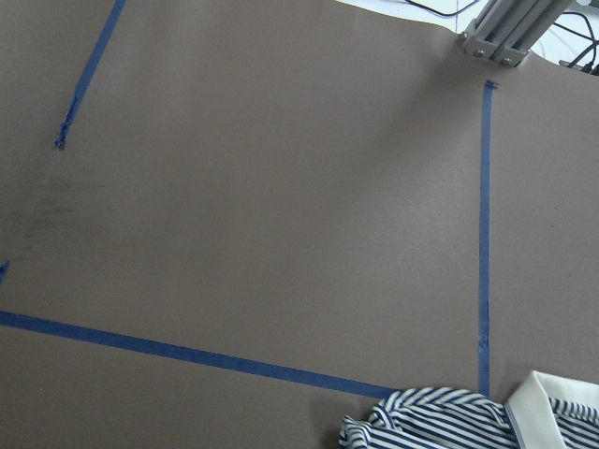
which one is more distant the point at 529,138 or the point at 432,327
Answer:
The point at 529,138 is deeper.
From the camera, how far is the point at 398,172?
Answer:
426 mm.
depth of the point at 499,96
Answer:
It's roughly 484 mm from the lens.
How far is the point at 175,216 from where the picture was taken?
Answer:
Approximately 373 mm.
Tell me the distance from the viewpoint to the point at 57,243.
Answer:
348 mm or so.
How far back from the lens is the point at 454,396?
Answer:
Maybe 356 mm.
